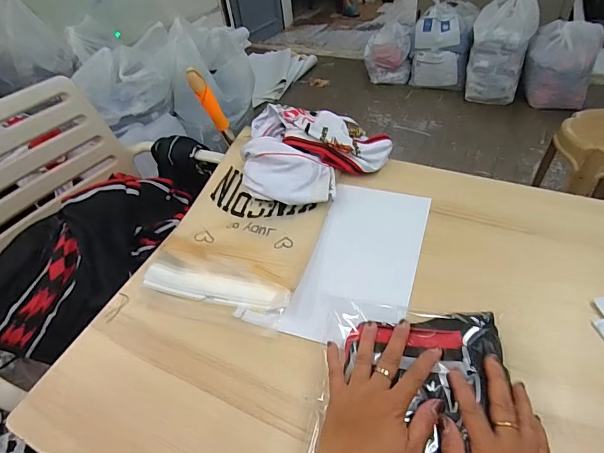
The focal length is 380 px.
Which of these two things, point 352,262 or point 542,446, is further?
point 352,262

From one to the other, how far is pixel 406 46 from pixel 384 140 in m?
2.015

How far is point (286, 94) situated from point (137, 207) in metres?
2.007

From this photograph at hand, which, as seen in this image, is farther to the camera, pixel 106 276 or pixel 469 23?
pixel 469 23

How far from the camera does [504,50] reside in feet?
6.572

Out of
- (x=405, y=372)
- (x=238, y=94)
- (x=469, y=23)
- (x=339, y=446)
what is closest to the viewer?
(x=339, y=446)

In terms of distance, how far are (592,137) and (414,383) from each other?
119.8 cm

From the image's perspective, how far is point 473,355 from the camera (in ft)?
1.287

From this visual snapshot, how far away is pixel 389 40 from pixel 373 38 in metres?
0.156

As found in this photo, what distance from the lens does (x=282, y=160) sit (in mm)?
633

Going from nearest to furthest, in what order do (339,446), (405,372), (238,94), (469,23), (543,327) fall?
1. (339,446)
2. (405,372)
3. (543,327)
4. (238,94)
5. (469,23)

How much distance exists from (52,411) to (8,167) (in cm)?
51.9

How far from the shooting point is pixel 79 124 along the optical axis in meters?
0.836

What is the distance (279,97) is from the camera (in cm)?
255.0

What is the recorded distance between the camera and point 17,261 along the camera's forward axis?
0.698 m

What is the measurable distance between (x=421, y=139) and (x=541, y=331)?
68.65 inches

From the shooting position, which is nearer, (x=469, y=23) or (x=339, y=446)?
(x=339, y=446)

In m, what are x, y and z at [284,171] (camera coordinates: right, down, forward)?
(-0.028, -0.090, 0.624)

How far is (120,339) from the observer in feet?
1.687

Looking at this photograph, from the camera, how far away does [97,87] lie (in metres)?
1.543

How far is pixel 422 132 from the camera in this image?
2.089 metres

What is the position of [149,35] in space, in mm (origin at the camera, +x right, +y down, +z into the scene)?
(-796, -1002, 2033)

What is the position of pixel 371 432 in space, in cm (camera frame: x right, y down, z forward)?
(6.1, 17.9, 33.2)
